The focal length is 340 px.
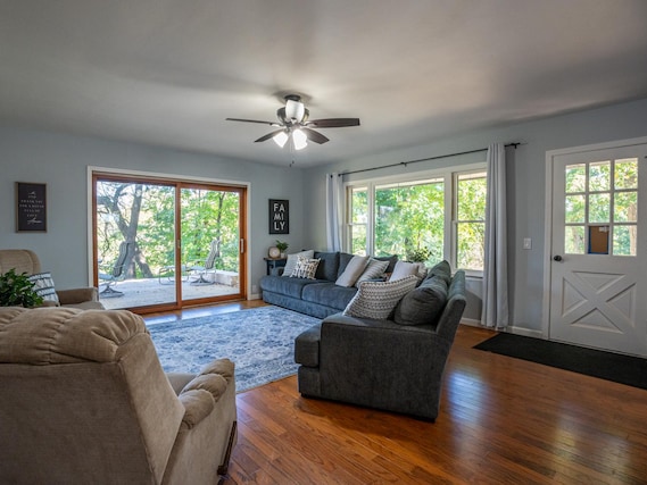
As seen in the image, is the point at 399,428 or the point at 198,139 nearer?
the point at 399,428

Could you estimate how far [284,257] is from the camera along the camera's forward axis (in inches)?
252

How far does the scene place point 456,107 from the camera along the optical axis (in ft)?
11.6

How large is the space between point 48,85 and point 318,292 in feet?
11.9

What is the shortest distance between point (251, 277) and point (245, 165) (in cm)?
204

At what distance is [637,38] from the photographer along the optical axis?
7.62 ft

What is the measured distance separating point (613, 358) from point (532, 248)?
1.31 m

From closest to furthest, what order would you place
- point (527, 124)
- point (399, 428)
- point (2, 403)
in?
point (2, 403)
point (399, 428)
point (527, 124)

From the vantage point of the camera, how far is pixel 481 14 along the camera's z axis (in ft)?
6.66

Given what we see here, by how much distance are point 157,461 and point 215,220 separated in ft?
17.2

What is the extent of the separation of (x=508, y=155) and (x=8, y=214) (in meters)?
6.13

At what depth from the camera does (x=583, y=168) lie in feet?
12.5

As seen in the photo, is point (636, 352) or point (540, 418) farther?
point (636, 352)

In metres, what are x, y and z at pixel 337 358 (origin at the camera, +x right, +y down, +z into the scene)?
(0.09, 0.83, 2.44)

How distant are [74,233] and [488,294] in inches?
213

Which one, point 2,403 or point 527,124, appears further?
point 527,124

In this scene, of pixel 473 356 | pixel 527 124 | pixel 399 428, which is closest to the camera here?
pixel 399 428

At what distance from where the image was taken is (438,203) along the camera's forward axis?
498 centimetres

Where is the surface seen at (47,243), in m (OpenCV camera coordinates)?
(-3.53, 0.01, 4.18)

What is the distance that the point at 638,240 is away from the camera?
3496mm

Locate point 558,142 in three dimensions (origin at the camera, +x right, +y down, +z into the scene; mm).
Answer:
(2630, -1122, 3919)

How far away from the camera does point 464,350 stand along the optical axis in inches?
142

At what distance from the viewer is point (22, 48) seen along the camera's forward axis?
2250 millimetres
